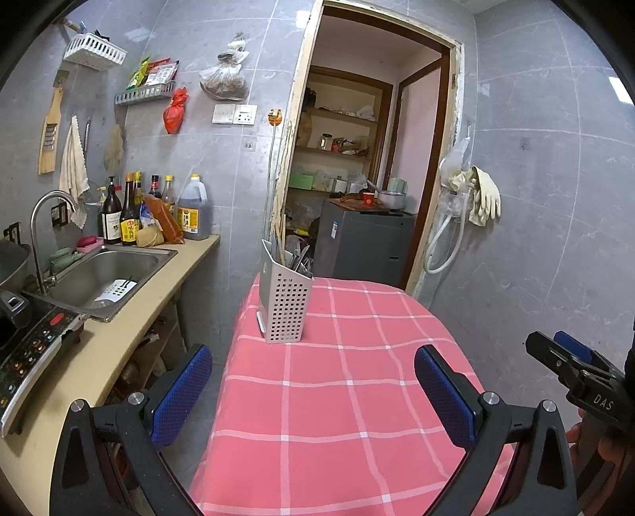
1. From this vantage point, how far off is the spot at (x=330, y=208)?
The camera is separated from the spot at (x=330, y=208) by 157.7 cm.
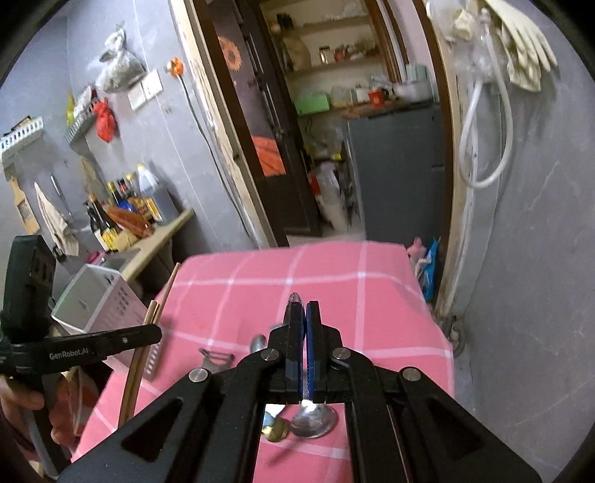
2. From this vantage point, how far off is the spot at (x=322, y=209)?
The camera is separated from the spot at (x=322, y=209) by 165.7 cm.
